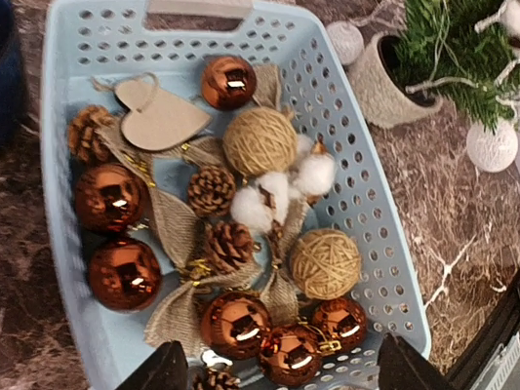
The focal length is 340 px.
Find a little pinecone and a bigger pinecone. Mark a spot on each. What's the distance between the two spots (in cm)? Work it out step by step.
Little pinecone: at (213, 186), depth ≈ 22.3 cm
Bigger pinecone: at (228, 248), depth ≈ 20.7 cm
Gap in the image plane ≈ 4.0 cm
Depth gap = 22.3 − 20.7 = 1.6 cm
Distance = √(gap in the image plane² + depth gap²) = √(4.0² + 1.6²) = 4.3 cm
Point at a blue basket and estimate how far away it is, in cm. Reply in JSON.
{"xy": [99, 37], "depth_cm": 19.8}
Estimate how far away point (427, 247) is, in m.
0.361
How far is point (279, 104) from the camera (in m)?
0.299
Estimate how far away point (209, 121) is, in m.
0.262
